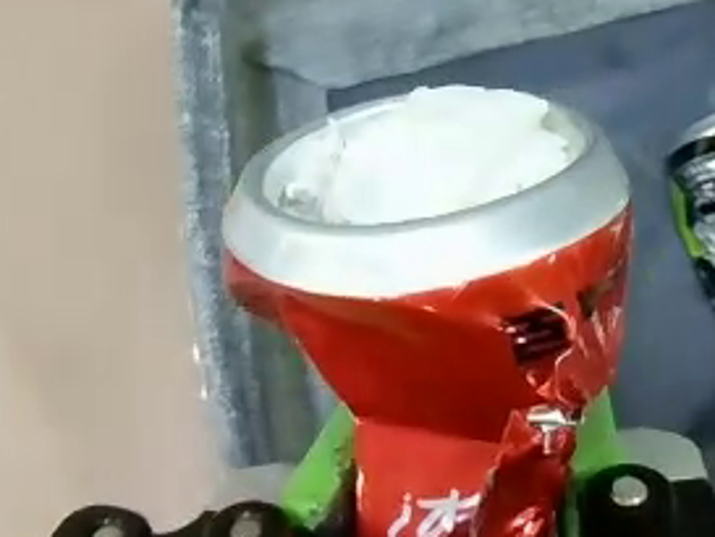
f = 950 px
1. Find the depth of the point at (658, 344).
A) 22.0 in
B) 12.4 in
B
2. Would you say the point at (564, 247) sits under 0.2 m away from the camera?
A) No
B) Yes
B
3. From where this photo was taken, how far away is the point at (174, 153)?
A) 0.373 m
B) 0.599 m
A
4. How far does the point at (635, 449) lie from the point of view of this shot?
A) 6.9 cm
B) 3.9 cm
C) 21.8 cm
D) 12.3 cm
D
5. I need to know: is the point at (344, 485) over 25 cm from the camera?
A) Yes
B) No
B
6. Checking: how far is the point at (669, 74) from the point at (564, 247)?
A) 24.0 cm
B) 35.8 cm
A
